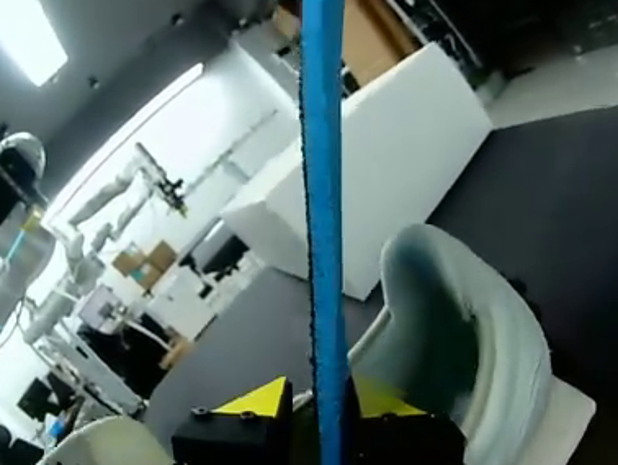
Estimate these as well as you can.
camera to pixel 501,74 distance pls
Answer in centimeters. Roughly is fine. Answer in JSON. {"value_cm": 272}
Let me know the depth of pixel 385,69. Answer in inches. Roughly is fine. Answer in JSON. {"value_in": 117}
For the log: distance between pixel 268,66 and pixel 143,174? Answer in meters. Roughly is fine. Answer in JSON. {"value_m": 3.79}
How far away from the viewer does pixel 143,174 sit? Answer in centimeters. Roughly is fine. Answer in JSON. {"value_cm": 147}
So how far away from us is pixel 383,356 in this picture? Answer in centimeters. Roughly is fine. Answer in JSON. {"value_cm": 13}
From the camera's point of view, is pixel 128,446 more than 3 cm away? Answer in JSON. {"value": true}
